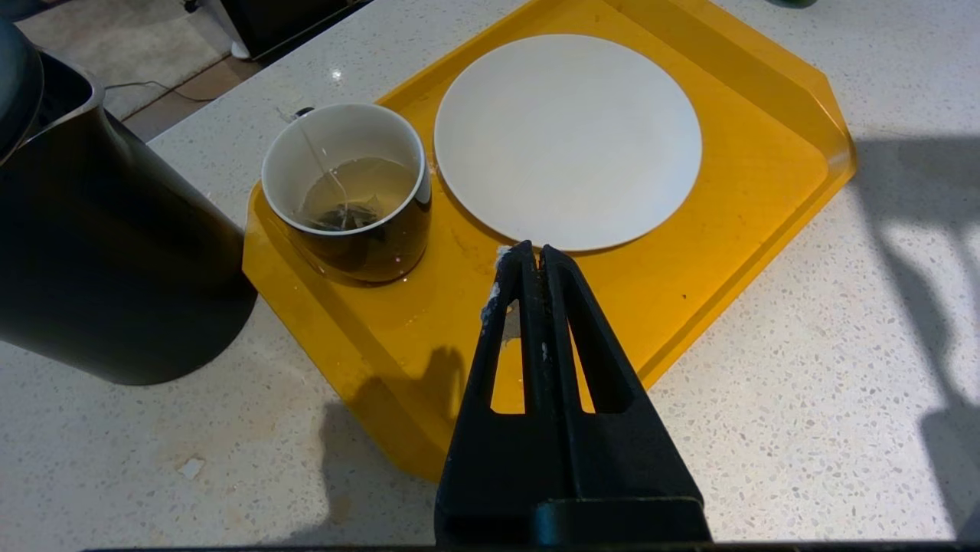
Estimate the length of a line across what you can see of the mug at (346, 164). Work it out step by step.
Physical span ≈ 9.9 cm
Endpoints: (346, 104), (346, 274)
Span in pixels = 274 − 104 = 170 px
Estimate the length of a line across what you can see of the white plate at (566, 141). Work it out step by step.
Physical span ≈ 20.0 cm
Endpoints: (437, 119), (699, 164)
Span in pixels = √((699 − 437)² + (164 − 119)²) = 266 px
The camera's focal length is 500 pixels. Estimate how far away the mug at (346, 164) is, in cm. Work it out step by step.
Depth = focal length × physical span / span in pixels = 500 × 9.9 / 170 = 29.1 cm
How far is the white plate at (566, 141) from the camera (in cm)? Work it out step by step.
Depth = focal length × physical span / span in pixels = 500 × 20.0 / 266 = 37.6 cm
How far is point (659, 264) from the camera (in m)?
0.351
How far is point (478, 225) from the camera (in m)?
0.365
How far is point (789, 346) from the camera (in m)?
0.327
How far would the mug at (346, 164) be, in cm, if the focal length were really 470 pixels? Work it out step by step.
Depth = focal length × physical span / span in pixels = 470 × 9.9 / 170 = 27.4 cm
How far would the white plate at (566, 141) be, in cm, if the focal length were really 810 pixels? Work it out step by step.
Depth = focal length × physical span / span in pixels = 810 × 20.0 / 266 = 60.9 cm
